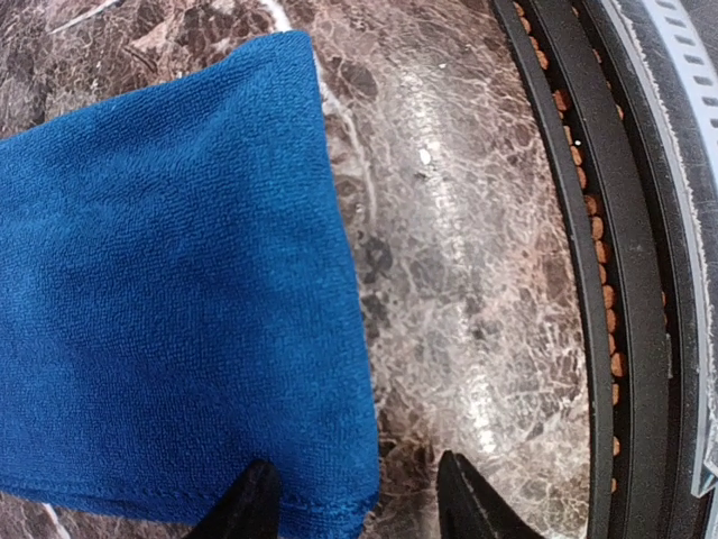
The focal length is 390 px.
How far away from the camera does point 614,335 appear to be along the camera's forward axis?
0.355 feet

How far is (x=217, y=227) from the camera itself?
9.1 cm

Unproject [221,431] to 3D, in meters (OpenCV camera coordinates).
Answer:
(-0.034, 0.042, 0.092)

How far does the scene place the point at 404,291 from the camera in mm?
107

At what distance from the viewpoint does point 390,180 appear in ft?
0.356

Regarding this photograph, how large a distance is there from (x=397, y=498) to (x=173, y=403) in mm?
71

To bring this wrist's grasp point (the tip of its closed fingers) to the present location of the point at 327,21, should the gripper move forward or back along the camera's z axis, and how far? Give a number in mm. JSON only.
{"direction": "forward", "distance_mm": 19}

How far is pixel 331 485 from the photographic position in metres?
0.087

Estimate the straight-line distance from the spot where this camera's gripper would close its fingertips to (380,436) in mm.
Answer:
15

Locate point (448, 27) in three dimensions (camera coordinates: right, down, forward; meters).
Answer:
(0.034, -0.084, 0.112)

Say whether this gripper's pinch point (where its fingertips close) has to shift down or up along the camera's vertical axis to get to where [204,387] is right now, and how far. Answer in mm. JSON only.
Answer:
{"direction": "up", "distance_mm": 24}

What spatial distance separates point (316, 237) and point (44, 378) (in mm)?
98

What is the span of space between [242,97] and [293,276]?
0.049 meters

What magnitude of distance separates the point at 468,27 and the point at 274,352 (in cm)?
12.3

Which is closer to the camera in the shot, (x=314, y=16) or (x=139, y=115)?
(x=139, y=115)

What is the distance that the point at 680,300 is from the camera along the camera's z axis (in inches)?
4.22

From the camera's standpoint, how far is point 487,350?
10.6cm

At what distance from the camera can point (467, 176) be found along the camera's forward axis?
0.357 feet

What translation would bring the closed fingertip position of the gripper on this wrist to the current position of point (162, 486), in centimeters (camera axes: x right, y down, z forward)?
(-5.8, 1.0, 0.1)

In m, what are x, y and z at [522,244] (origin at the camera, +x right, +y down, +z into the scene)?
(0.052, -0.008, 0.108)

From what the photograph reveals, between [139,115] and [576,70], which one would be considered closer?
[139,115]

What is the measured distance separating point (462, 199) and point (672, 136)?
0.099m

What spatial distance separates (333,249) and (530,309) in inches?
2.44

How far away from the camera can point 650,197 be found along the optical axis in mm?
110

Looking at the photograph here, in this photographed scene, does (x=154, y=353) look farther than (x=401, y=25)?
No
